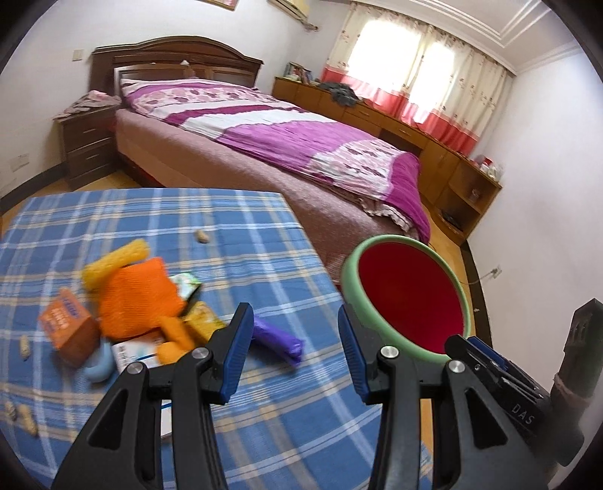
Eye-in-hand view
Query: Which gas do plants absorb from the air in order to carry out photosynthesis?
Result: Plants absorb carbon dioxide from the air for photosynthesis.
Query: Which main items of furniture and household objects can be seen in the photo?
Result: The photo shows a bed, a bedside cabinet, a long wooden cabinet, curtains, a cloth-covered table and a round bin or bucket.
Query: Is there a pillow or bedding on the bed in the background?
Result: Yes, the bed is covered with patterned bedding.
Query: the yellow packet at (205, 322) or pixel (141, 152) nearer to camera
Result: the yellow packet at (205, 322)
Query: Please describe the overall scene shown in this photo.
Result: The photo shows a bedroom with white walls, a wooden bed and a curtained window letting in bright light. In the foreground, assorted small items lie together on a surface covered with checked cloth, beside a round open container. Black gripper fingers extend into view from the bottom of the image.
